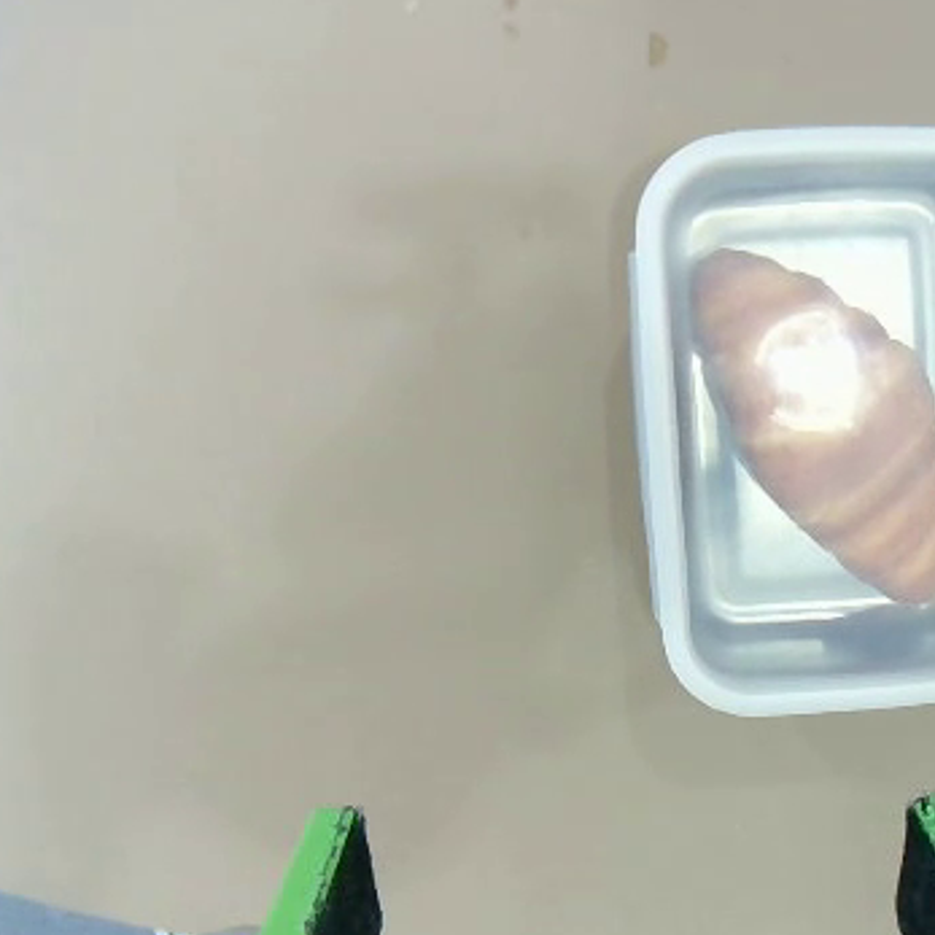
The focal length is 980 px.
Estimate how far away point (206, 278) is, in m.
0.35
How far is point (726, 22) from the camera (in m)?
0.32
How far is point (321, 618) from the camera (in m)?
0.39
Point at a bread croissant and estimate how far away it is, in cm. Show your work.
Location: (825, 397)
Edges: (762, 483), (899, 346)
Span in the image = √((899 - 762)² + (483 - 346)²) = 194 px
Real span ≈ 6.7 cm
Distance from the camera = focal length × real span / span in the image = 980 × 6.7 / 194 = 33.8 cm
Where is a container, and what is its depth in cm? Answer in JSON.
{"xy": [914, 222], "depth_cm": 33.5}
